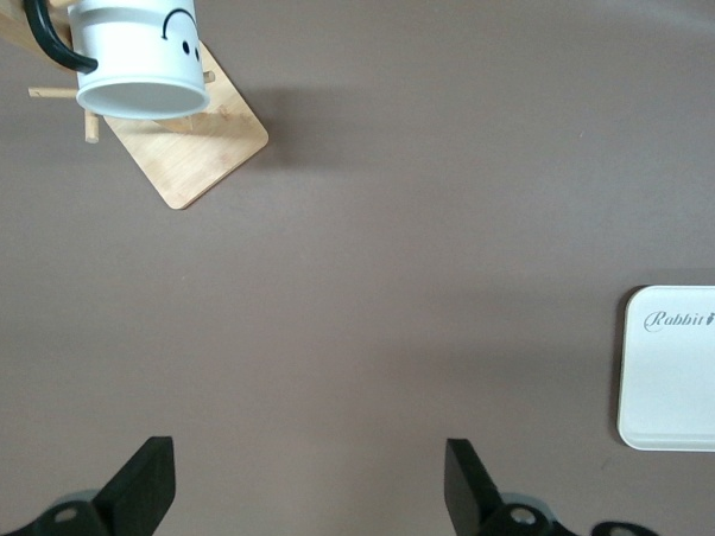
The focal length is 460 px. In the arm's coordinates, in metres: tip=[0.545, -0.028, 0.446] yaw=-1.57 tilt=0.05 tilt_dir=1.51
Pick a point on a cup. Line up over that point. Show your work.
Cup: pixel (135, 62)
Where the gripper would land: (349, 307)
Gap right in the picture ≈ -0.132 m
Gap up in the picture ≈ 0.206 m
Picture right, in the arm's axes = (cos(yaw), sin(yaw)) = (cos(-1.57), sin(-1.57)) = (0.001, -1.000)
Picture up, in the arm's axes = (-sin(yaw), cos(yaw)) = (1.000, 0.001)
Move = gap right * picture right + gap up * picture up = -0.132 * (0.001, -1.000) + 0.206 * (1.000, 0.001) = (0.206, 0.132) m
Goal = tip + move = (0.545, -0.028) + (0.206, 0.132) = (0.751, 0.104) m
Distance to move = sqrt(0.206^2 + 0.132^2) = 0.245 m
Lined up to begin with (within 0.02 m)? 0.245 >= 0.02, so no
